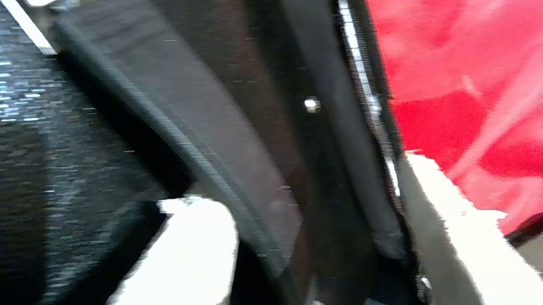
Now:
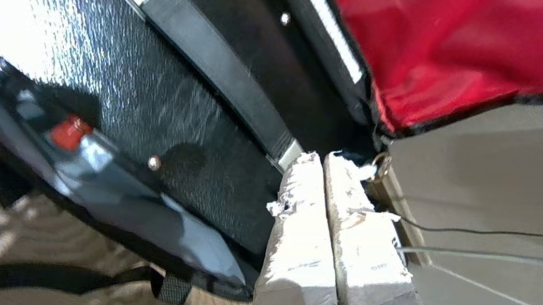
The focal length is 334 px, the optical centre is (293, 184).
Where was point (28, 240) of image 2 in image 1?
out of view
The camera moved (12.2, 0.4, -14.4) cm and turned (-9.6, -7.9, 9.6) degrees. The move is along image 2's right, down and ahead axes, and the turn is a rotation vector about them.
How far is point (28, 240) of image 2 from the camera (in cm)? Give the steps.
Same point in image 1: out of view, so can't triangulate
Depth ≈ 29.9 cm
